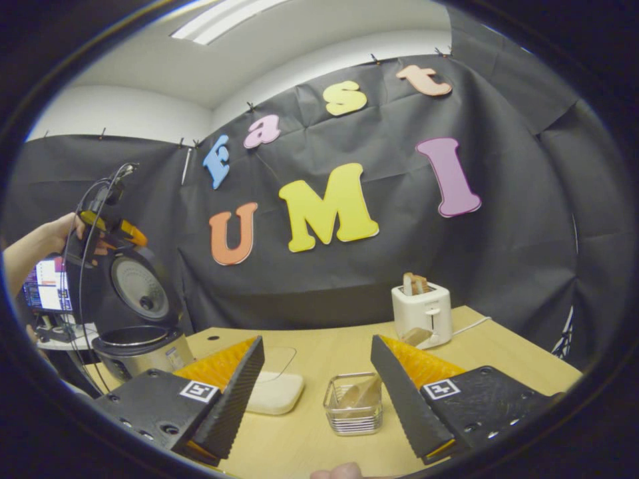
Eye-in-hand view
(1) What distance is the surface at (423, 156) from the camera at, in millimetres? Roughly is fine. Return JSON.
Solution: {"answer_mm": 625}
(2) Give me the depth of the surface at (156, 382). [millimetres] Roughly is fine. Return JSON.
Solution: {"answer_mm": 52}
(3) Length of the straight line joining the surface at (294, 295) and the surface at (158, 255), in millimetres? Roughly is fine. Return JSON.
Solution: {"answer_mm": 861}
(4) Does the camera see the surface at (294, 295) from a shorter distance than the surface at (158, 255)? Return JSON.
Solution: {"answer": true}
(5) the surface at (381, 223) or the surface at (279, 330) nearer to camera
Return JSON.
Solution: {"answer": "surface at (381, 223)"}
